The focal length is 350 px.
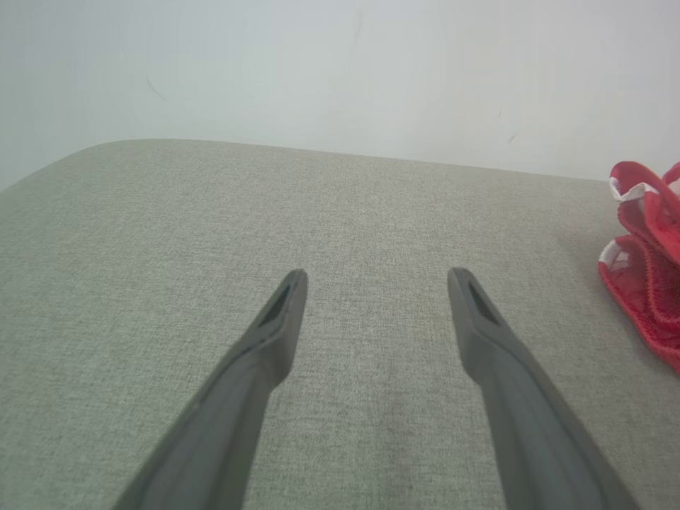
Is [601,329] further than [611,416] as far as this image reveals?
Yes

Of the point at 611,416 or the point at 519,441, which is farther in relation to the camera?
the point at 611,416

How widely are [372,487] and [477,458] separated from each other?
49 millimetres

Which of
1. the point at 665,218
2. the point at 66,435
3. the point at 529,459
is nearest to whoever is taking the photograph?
the point at 529,459

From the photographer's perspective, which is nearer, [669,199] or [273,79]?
[669,199]

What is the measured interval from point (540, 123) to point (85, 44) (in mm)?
730

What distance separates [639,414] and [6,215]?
0.47 meters

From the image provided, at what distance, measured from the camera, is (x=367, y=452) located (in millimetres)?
149

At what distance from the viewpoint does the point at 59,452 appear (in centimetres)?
15.0

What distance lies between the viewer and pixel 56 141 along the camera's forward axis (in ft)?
2.12

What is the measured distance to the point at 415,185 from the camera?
0.34 metres

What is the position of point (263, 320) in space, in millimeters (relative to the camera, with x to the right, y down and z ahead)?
(-19, 16, 87)

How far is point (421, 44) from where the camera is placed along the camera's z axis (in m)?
0.51

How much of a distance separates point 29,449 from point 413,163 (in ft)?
1.26

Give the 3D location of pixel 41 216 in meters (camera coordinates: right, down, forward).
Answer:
(-0.242, -0.031, 0.293)

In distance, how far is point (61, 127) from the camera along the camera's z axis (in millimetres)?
630

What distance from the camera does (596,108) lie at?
1.709ft

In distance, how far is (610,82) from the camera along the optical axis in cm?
49.8

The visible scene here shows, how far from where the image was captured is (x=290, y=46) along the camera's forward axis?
0.53 m

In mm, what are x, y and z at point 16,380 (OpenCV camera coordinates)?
(-161, 63, 175)

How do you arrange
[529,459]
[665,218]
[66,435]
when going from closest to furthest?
[529,459], [66,435], [665,218]

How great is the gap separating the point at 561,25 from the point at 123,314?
63.4 centimetres

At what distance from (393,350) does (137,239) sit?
0.660 feet
